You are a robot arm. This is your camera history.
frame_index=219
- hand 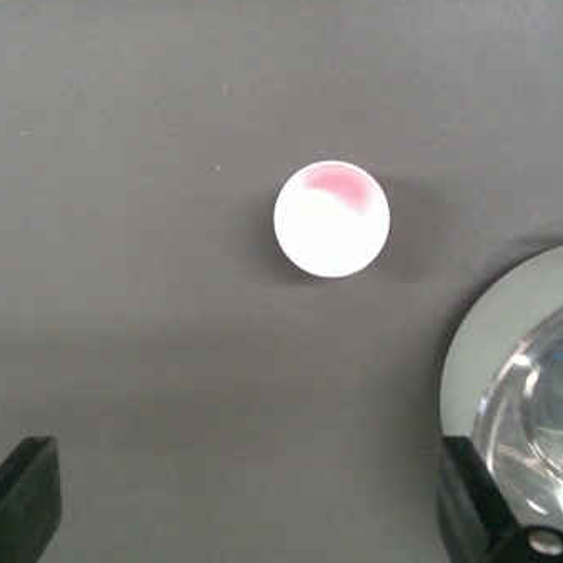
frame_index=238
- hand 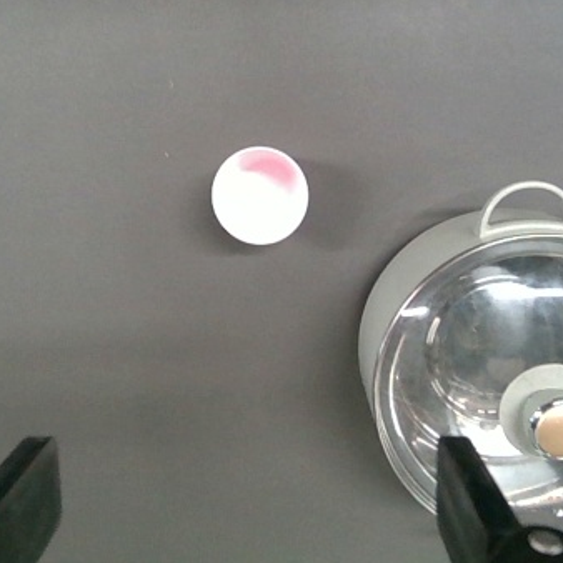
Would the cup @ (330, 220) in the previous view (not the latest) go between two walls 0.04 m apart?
No
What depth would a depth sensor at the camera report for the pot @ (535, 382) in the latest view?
The pot @ (535, 382) in the latest view sits about 0.435 m away.
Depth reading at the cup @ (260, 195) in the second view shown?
That's 0.548 m.
